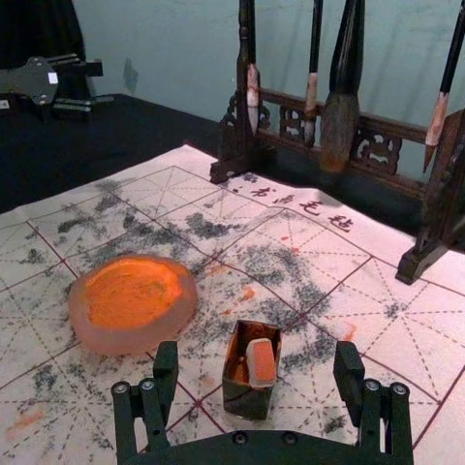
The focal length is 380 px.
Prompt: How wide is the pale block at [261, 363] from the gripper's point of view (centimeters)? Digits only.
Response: 1.3

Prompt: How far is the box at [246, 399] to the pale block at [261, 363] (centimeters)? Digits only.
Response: 3.1

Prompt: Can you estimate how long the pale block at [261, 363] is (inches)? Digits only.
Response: 0.9

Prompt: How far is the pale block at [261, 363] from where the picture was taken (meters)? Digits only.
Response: 0.182

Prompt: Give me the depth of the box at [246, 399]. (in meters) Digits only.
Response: 0.199

